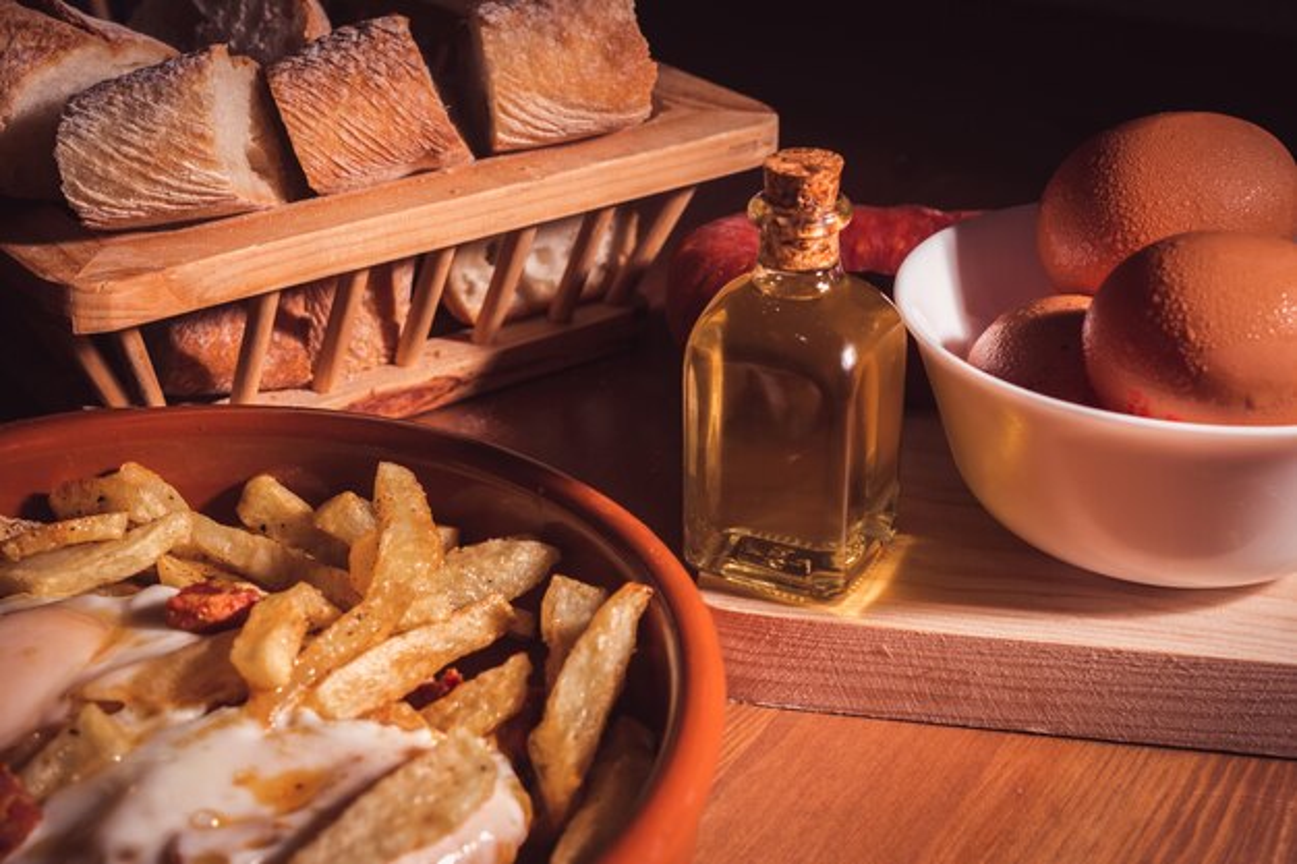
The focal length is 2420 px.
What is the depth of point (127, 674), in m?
0.552
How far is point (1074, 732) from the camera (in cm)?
63.5
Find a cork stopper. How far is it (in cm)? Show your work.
Location: (800, 210)
Endpoints: (794, 268), (806, 148)
Span in pixels = √((806 - 794)² + (268 - 148)²) = 121 px
True span ≈ 3.1 cm
Distance from the camera = focal length × true span / span in pixels = 2420 × 3.1 / 121 = 62.0 cm
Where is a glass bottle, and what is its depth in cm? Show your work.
Location: (792, 400)
Endpoints: (780, 591), (809, 148)
Span in pixels = √((809 - 780)² + (591 - 148)²) = 444 px
True span ≈ 11.7 cm
Distance from the camera = focal length × true span / span in pixels = 2420 × 11.7 / 444 = 63.8 cm
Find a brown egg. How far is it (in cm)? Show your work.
Location: (1039, 347)
Endpoints: (976, 340), (1082, 355)
Span in pixels = √((1082 - 976)² + (355 - 340)²) = 107 px
True span ≈ 2.9 cm
Distance from the camera = focal length × true span / span in pixels = 2420 × 2.9 / 107 = 65.6 cm
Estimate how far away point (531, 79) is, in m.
0.757
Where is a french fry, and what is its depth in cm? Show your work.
Location: (585, 699)
Endpoints: (545, 813), (630, 583)
Span in pixels = √((630 - 545)² + (813 - 583)²) = 245 px
True span ≈ 5.7 cm
Distance from the camera = focal length × true span / span in pixels = 2420 × 5.7 / 245 = 56.3 cm
